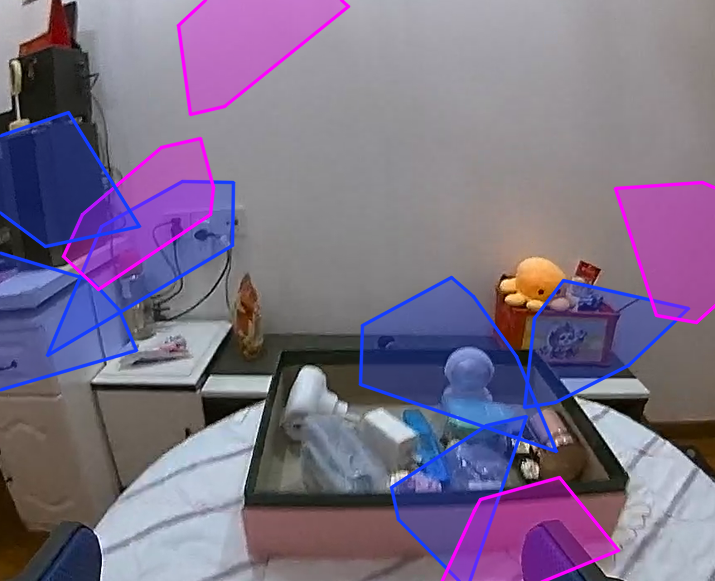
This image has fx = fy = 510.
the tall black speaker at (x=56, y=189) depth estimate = 1118 millimeters
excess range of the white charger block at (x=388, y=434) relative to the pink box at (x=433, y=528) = 87 millimeters
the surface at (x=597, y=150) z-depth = 1393 millimeters
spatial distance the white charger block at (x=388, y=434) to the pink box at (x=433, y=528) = 102 millimeters
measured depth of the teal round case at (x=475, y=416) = 445 millimeters
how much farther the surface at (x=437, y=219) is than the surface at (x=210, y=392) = 261 millimeters
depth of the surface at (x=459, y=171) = 1421 millimeters
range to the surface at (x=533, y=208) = 1449 millimeters
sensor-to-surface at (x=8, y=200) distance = 1070 millimeters
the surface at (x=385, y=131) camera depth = 1389 millimeters
